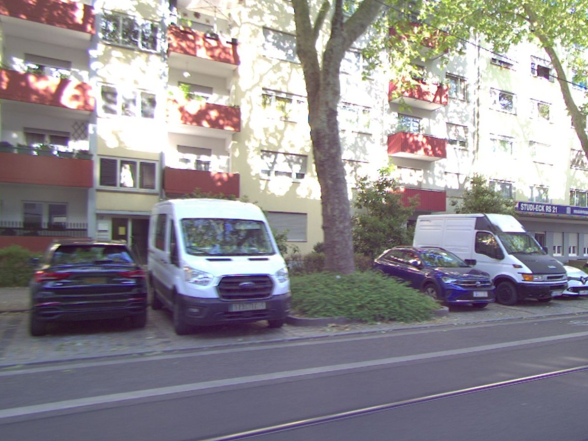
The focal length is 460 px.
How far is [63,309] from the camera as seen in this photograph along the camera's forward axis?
776 cm

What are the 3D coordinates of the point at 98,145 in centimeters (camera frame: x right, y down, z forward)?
(-757, -280, 1921)

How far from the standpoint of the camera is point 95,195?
62.7ft

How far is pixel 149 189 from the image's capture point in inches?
781

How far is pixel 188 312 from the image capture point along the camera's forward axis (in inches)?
302

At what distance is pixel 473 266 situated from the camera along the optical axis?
1146 centimetres

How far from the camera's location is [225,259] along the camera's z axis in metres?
8.01

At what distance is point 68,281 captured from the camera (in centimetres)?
781

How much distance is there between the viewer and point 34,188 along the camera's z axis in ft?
63.3

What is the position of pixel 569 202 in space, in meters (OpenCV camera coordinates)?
(18.29, -1.16, 28.96)

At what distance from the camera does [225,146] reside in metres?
22.0

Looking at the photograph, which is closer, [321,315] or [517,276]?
[321,315]

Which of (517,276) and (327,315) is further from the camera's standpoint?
(517,276)

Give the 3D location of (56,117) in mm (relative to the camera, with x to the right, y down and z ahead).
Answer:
(-9310, -3859, 19674)

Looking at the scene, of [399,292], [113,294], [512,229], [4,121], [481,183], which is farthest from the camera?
[481,183]

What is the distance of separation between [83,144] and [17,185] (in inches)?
111

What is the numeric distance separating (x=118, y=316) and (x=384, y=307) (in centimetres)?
536

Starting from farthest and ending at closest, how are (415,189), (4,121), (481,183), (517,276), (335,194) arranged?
(481,183) > (415,189) > (4,121) > (517,276) > (335,194)

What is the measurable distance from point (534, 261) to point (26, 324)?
1158cm

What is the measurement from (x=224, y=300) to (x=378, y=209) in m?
14.7

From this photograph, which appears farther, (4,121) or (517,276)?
(4,121)

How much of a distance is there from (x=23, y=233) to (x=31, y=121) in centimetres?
435

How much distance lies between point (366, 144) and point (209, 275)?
59.4 ft
